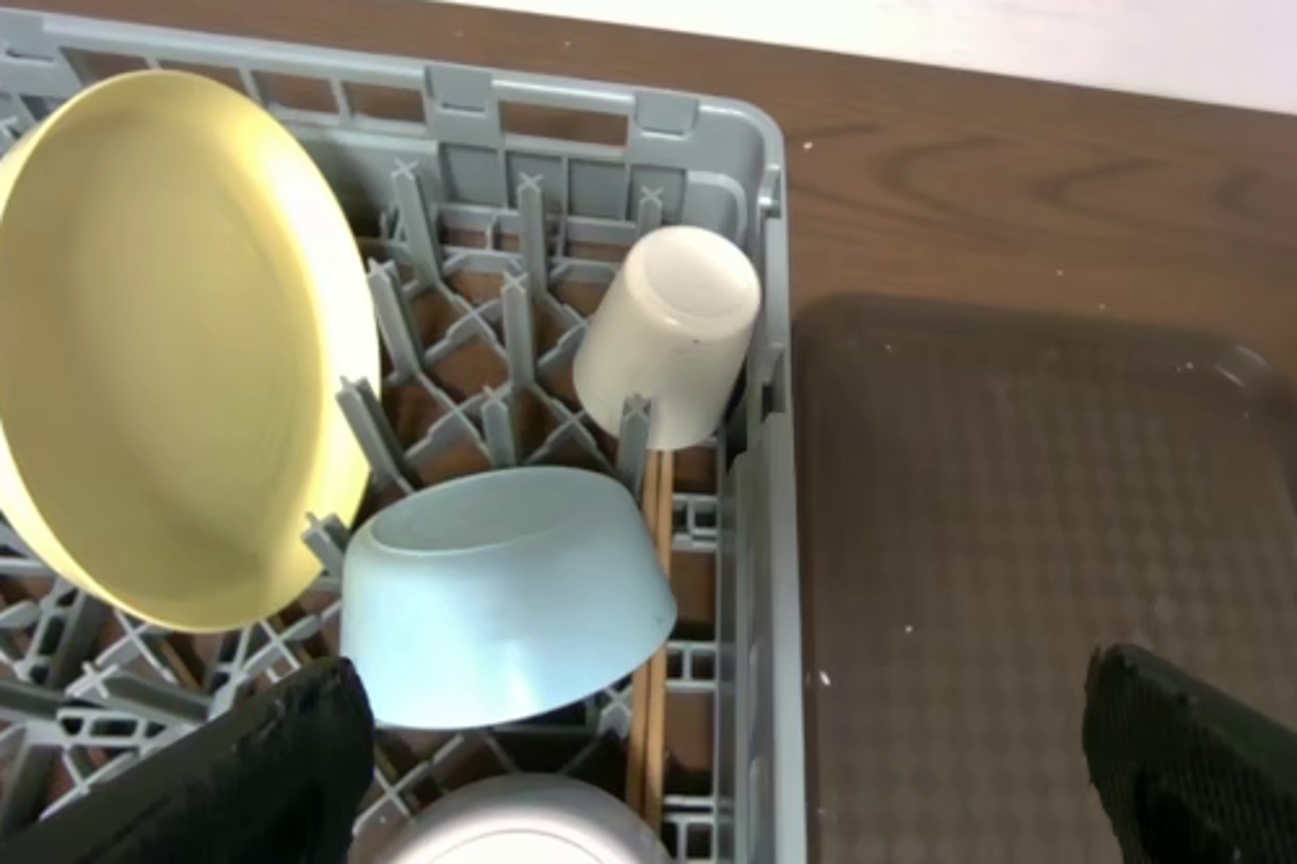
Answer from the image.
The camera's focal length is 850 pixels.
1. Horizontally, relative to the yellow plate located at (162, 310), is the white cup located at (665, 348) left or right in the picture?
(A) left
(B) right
(B) right
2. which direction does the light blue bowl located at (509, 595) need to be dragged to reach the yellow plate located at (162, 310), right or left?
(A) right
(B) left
(B) left
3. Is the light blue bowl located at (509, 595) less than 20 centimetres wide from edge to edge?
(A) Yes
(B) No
(A) Yes
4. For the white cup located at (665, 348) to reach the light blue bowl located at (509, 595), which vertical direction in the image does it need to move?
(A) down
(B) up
(A) down
